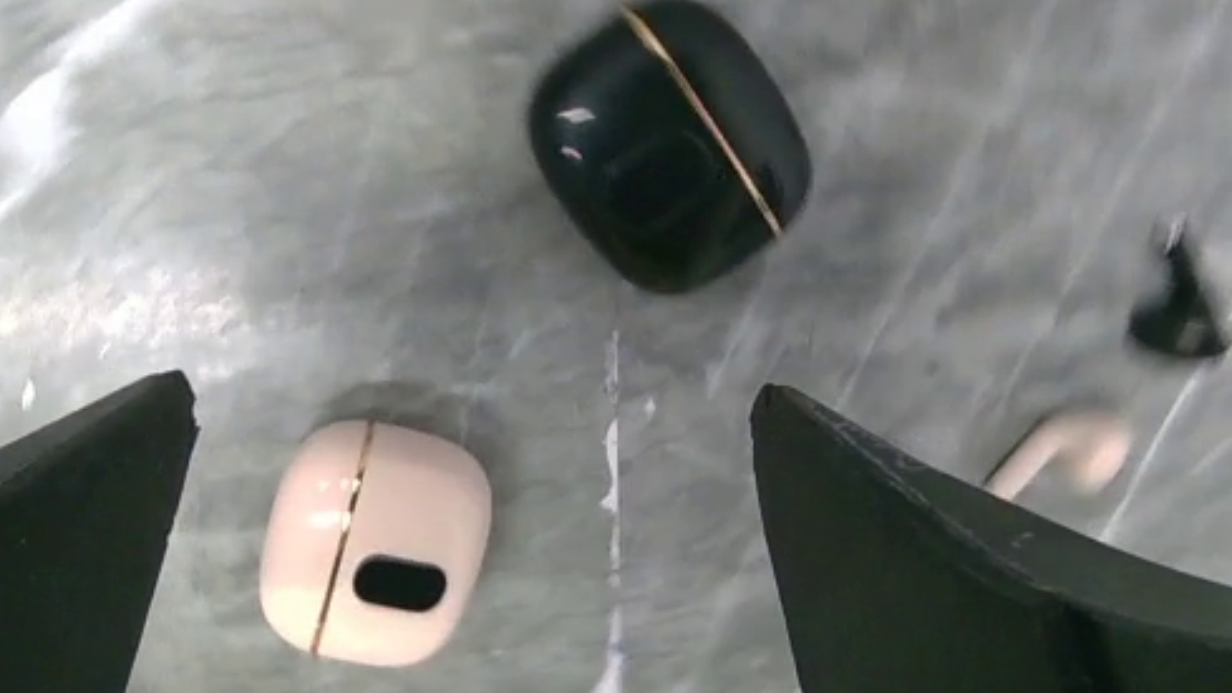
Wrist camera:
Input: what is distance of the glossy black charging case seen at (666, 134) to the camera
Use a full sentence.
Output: From the viewpoint of this photo, the glossy black charging case seen at (666, 134) is 6.9 inches away.
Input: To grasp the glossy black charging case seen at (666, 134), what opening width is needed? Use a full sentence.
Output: Side to side, the width of the glossy black charging case seen at (666, 134) is about 1.7 inches.
